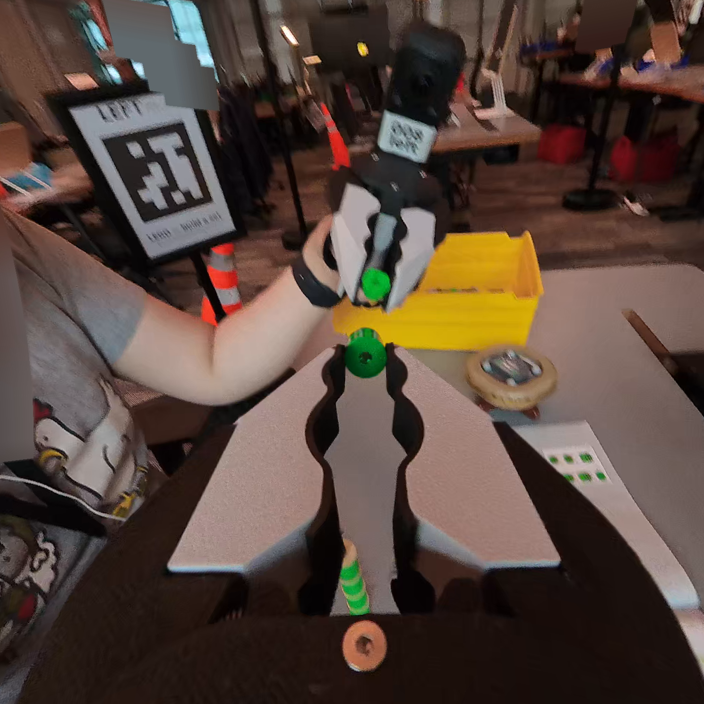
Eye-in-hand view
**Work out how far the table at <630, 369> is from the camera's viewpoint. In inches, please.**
about 19.0 in

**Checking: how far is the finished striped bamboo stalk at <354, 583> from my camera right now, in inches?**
about 10.0 in

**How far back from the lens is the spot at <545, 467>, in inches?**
about 3.1 in

